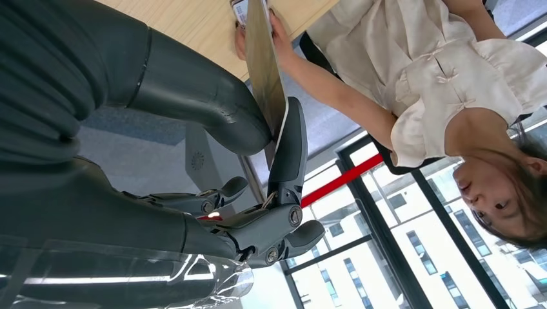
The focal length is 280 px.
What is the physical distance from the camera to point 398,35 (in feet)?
2.392

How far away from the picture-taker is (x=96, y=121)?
1.625 metres

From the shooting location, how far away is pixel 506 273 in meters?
2.675

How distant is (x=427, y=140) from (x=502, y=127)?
0.505ft

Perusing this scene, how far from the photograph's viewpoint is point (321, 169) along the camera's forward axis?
12.648ft

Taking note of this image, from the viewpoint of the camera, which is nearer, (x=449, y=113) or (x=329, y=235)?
(x=449, y=113)

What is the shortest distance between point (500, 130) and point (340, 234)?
326.0cm

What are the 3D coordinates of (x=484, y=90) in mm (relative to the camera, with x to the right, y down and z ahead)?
(502, -161, 652)

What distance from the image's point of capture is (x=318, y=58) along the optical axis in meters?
0.903

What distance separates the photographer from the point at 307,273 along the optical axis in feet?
12.424

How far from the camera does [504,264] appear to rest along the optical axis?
8.844ft

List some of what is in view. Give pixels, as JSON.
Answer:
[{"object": "thin tan card", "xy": [266, 71]}]

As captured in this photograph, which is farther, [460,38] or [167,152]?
[167,152]

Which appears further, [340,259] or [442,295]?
[340,259]

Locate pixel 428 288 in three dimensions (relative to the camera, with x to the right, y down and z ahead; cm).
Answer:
(168.1, 140.8, 296.1)

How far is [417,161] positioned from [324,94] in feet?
1.043

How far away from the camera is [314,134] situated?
309.9 cm

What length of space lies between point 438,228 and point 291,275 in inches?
77.78
